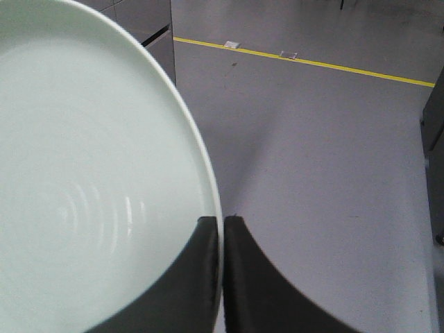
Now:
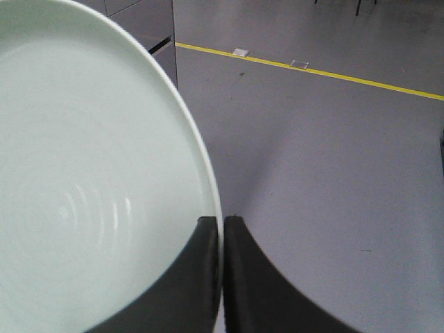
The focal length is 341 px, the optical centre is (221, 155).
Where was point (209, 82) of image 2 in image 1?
[203, 72]
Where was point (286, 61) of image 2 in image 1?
[276, 52]
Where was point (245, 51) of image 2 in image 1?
[236, 43]
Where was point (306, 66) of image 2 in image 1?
[294, 56]
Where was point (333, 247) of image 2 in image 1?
[324, 215]
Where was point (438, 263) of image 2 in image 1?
[419, 227]
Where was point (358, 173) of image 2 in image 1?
[346, 151]
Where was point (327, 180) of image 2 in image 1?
[318, 157]
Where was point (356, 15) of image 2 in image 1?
[341, 9]
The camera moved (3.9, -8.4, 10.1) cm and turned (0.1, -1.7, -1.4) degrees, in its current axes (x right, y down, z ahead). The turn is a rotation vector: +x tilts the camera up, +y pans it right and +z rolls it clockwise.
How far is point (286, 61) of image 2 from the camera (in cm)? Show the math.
Match in image 1: (276, 52)
Lens distortion: small
Without the rotation = (276, 52) rotated by (-0.1, 1.7, 1.4) degrees = (289, 54)
Shift in y = 54 - 61 = -7 px, too small to triangulate
Estimated depth ≈ 248.6 cm
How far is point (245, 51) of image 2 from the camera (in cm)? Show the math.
Match in image 1: (236, 43)
Lens distortion: small
Without the rotation = (236, 43) rotated by (-0.1, 1.7, 1.4) degrees = (249, 44)
Shift in y = 44 - 51 = -7 px, too small to triangulate
Estimated depth ≈ 260.8 cm
